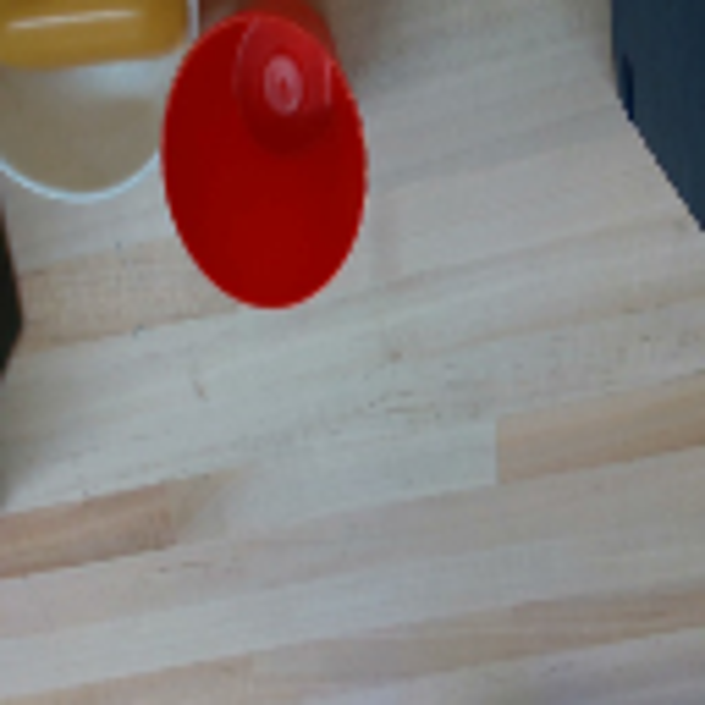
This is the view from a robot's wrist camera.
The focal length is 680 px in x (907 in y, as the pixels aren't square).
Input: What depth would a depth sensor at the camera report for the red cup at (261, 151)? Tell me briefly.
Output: Estimated at 14.0 inches.
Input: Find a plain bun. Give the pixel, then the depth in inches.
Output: I can't find the plain bun in this picture.
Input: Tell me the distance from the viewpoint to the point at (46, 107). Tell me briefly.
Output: 13.5 inches from the camera.
